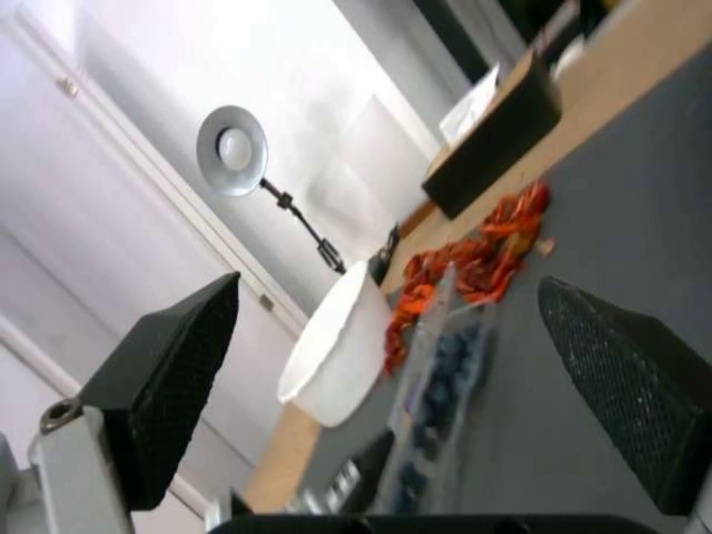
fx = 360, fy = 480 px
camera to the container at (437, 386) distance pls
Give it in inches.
roughly 14.7 in
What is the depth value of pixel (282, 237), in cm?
roughly 116.0 cm
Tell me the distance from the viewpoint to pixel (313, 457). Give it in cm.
roughly 60.9 cm
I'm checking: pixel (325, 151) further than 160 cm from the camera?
no
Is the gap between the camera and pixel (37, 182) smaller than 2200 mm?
yes
